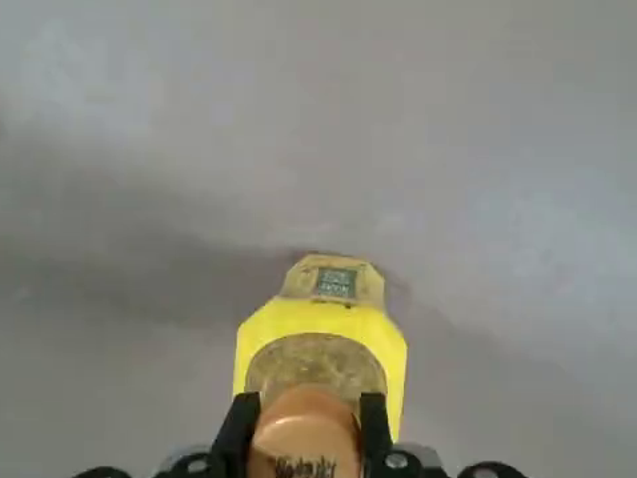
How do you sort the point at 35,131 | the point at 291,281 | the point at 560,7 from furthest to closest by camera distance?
the point at 35,131 > the point at 560,7 > the point at 291,281

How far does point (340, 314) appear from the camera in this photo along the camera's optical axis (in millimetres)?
176

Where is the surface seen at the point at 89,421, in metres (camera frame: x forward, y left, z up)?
(0.383, 0.166, -0.133)

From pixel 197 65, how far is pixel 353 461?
1.018ft

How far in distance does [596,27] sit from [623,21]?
1.9 centimetres

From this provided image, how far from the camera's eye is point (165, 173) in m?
0.370

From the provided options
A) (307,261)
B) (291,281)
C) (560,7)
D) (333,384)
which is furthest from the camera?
(560,7)

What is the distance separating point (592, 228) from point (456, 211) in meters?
0.098

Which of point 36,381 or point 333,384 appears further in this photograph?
point 36,381

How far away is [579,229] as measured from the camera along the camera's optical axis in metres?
0.357

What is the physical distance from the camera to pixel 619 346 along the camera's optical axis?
35.9cm

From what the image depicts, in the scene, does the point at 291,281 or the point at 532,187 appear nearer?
the point at 291,281

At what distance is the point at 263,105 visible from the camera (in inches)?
14.28

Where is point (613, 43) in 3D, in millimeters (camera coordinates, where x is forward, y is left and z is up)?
(350, -208, 138)

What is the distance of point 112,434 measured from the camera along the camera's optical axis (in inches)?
15.06

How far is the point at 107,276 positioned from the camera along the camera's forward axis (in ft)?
1.235

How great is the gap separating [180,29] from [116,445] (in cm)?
30.3

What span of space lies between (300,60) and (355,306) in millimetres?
232

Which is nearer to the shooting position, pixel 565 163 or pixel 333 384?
pixel 333 384

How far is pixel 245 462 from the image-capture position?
0.128 m

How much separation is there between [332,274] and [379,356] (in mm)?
85

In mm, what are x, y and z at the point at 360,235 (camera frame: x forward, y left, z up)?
(365, -30, 3)

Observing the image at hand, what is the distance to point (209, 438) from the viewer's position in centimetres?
37.9
